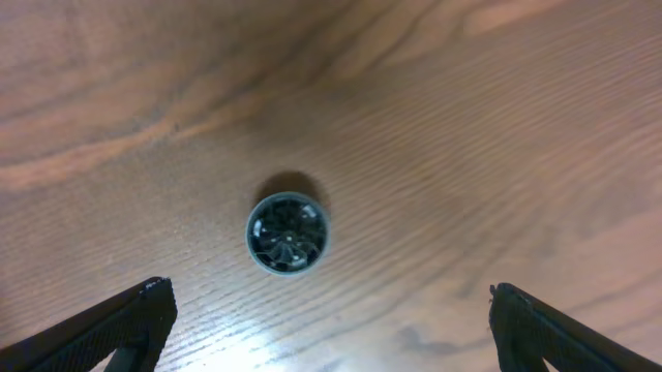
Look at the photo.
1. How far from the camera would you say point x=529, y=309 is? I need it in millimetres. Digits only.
77
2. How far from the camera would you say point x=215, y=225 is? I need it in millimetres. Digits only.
226
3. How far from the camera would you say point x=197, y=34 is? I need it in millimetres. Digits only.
227
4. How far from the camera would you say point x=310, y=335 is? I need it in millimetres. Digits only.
233
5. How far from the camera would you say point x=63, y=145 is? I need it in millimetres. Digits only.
214
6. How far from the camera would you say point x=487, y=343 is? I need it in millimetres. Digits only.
252
